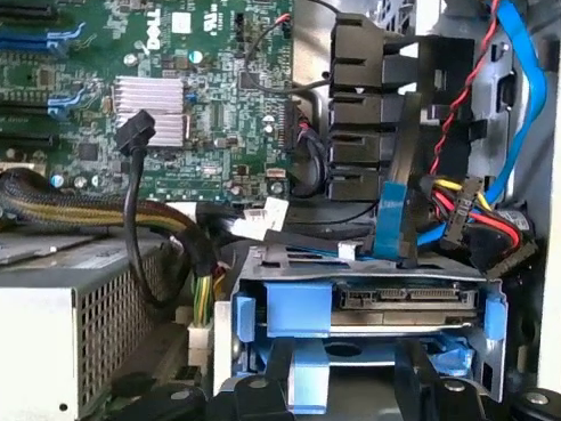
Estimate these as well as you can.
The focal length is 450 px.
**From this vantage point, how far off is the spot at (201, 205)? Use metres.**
0.269

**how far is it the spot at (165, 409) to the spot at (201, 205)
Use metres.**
0.179

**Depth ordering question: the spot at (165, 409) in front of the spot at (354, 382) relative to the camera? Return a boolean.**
True

